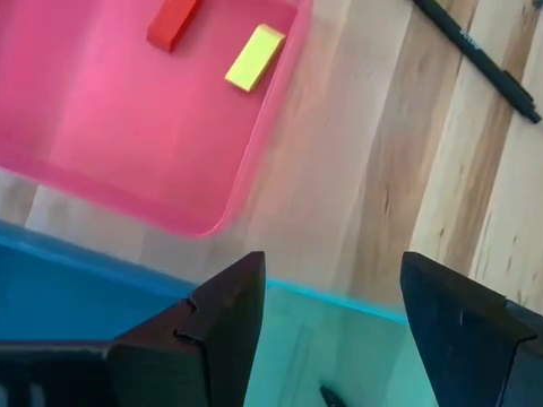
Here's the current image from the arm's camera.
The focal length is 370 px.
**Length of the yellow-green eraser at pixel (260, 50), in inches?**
1.9 in

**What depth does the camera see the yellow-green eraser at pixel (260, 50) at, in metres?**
0.258 m

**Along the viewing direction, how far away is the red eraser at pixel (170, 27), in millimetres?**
262 mm

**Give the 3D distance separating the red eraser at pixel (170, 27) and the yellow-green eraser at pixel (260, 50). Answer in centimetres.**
6.8 cm

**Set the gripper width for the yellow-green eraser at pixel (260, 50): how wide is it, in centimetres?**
2.0 cm

